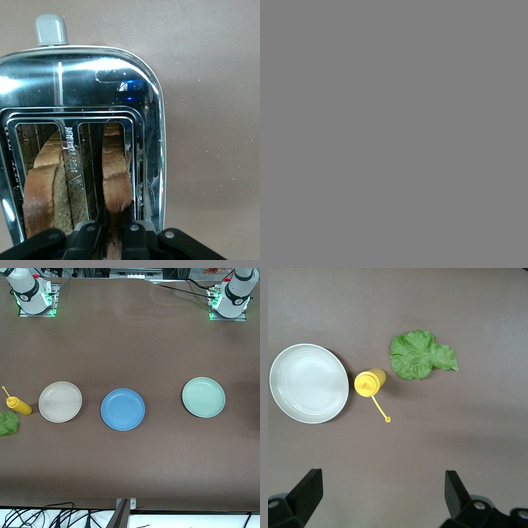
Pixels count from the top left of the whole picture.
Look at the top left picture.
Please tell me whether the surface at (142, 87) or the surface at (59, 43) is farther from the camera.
The surface at (59, 43).

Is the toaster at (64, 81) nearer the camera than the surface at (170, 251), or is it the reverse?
The surface at (170, 251).

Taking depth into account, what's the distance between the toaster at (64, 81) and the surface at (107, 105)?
35mm.

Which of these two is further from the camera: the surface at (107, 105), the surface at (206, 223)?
The surface at (206, 223).

